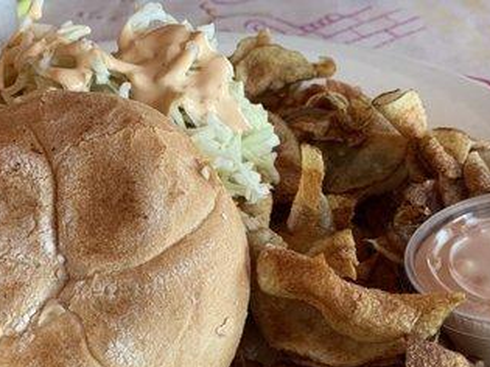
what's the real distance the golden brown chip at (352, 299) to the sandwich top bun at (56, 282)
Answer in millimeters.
85mm
